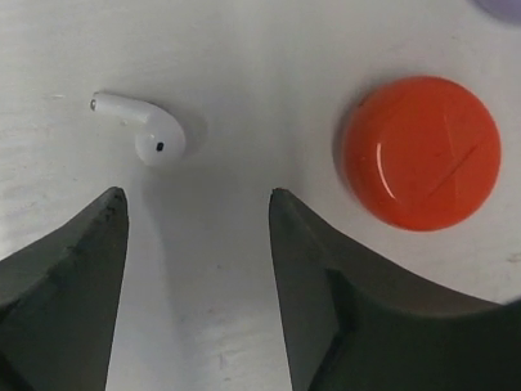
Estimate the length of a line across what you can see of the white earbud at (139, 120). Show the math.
Actual size: about 2.9 cm
Endpoints: (115, 95), (178, 159)
Size in pixels = sqrt((178 - 115)^2 + (159 - 95)^2) = 90 px
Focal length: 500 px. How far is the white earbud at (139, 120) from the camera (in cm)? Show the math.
Depth = focal length * actual size / size in pixels = 500 * 2.9 / 90 = 16.1 cm
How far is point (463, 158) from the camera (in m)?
0.15
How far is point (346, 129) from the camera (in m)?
0.16
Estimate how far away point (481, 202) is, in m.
0.15
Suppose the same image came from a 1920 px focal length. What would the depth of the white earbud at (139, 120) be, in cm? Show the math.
Depth = focal length * actual size / size in pixels = 1920 * 2.9 / 90 = 61.9 cm
